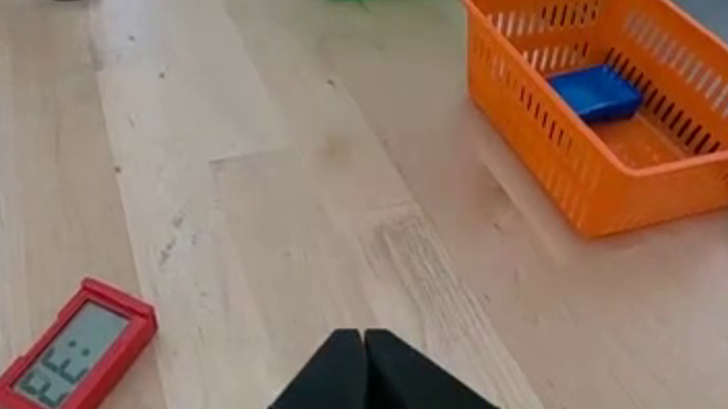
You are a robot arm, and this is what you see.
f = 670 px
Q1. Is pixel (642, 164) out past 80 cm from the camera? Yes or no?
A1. No

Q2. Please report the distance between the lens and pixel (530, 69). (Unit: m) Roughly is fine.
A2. 0.34 m

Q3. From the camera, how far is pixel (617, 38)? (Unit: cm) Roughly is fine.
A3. 42 cm

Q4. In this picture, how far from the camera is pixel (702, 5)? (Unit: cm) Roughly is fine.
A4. 217 cm

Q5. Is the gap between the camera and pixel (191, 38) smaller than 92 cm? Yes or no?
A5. Yes

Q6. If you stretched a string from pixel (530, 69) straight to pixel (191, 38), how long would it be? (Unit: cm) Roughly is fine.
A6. 21 cm

